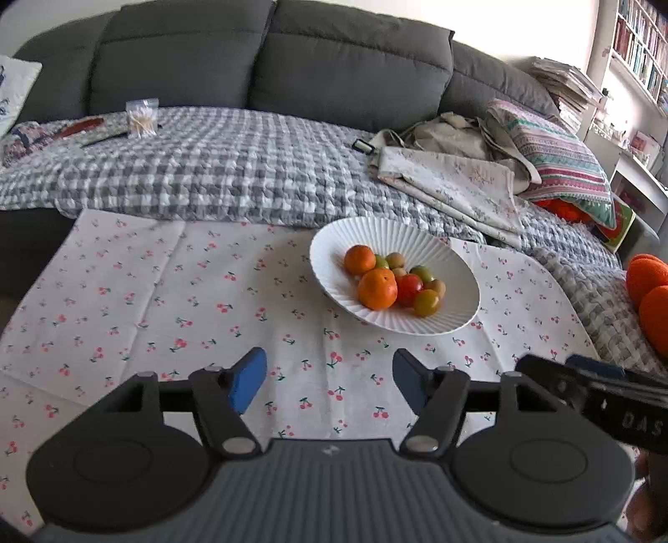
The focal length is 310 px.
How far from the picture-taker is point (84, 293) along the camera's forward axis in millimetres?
284

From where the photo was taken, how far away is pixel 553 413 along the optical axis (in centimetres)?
6.0

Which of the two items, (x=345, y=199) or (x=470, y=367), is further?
(x=345, y=199)

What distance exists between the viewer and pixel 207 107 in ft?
2.459

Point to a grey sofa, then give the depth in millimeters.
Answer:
[267, 63], 751 millimeters

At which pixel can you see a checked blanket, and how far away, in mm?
(234, 167), 443 mm

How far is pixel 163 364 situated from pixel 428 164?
625mm

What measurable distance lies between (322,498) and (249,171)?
46.6 cm

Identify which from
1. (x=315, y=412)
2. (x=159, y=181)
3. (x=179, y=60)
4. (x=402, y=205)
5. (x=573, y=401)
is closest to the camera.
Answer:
(x=573, y=401)

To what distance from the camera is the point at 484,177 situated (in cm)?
59.8

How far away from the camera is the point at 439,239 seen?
0.469 meters

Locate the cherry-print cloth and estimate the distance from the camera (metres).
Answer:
(167, 301), 0.310 metres

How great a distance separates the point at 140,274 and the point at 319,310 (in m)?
0.223

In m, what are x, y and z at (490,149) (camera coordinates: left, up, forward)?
(-0.415, 0.339, 0.674)

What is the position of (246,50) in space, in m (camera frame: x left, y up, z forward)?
(0.251, 0.692, 0.721)

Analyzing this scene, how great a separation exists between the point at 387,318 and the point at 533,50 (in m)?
1.494

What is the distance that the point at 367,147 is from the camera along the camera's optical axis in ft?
2.135

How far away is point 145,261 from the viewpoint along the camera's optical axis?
346 millimetres

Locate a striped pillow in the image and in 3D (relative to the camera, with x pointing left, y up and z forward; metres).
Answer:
[560,159], at (-0.579, 0.305, 0.577)

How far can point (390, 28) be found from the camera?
72.1cm

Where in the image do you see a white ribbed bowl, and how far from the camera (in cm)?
(455, 267), 40.1 cm

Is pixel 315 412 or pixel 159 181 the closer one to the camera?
pixel 315 412
